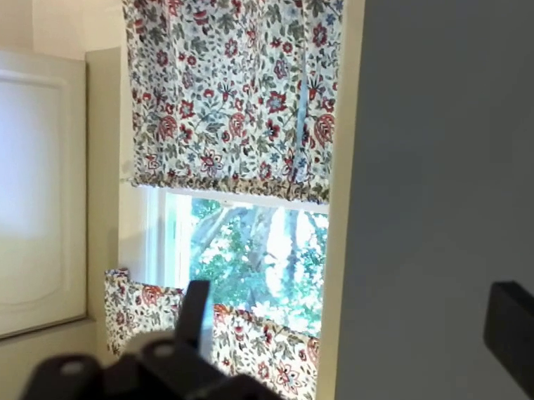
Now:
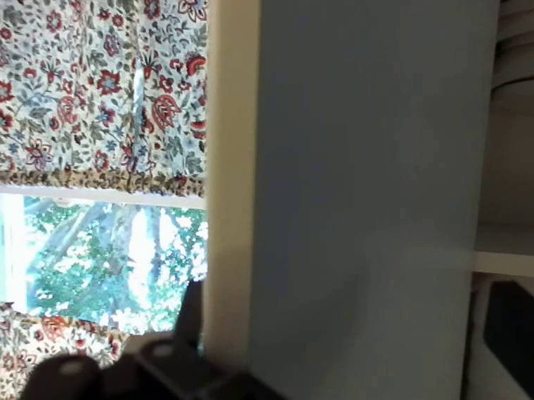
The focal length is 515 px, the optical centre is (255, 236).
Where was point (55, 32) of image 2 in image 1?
[232, 57]
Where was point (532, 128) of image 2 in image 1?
out of view
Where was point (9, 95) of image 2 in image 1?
[191, 113]
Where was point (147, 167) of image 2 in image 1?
[306, 178]
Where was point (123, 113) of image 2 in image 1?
[287, 129]
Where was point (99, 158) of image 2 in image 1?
[263, 168]
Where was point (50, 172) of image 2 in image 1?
[220, 179]
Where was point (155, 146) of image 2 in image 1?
[315, 160]
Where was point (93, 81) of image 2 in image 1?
[263, 101]
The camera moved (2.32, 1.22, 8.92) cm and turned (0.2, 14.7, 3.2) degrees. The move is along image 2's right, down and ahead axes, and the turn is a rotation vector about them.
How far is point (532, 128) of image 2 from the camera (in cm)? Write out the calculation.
Same point in image 1: out of view, so can't triangulate
Depth ≈ 61.8 cm
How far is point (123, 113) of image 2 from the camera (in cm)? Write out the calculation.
Same point in image 1: (287, 129)
Lens distortion: small
With the camera's turn undone = (287, 129) rotated by (-0.2, -14.7, -3.2) degrees = (147, 131)
Parallax in x = 147 − 123 = 24 px
Pixels from centre = 147 − 255 = -108 px
Depth = (focal length × move right − pixels from centre × move ahead) ÷ parallax = (515 × 2.32 − (-108) × 8.92) ÷ 24 = (1194.8 − (-963.36)) ÷ 24 = 2158.16 ÷ 24 = 89.9 cm
